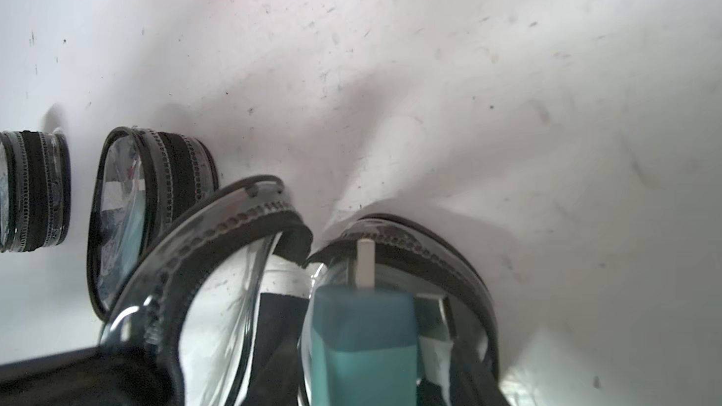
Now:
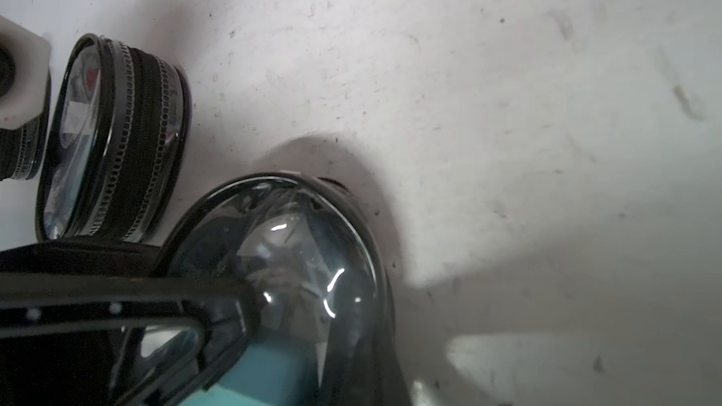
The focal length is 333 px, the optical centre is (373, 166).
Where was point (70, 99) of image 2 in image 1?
[107, 181]
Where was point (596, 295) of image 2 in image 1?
[590, 328]
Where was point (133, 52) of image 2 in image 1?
[163, 137]
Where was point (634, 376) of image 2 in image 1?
[625, 389]
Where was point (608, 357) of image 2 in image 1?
[604, 375]
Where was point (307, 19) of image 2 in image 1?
[320, 101]
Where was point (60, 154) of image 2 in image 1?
[105, 233]
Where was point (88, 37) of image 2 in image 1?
[121, 129]
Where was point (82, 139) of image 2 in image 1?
[129, 221]
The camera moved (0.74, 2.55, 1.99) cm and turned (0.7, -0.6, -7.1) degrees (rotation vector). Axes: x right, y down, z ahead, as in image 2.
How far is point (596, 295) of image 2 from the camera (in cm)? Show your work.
Match in image 1: (590, 328)
Lens distortion: small, but non-square pixels can throw off triangulation
Depth by eye ≈ 7.8 cm
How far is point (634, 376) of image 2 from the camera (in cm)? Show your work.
Match in image 1: (625, 389)
Lens distortion: small, but non-square pixels can throw off triangulation
Depth by eye ≈ 7.3 cm
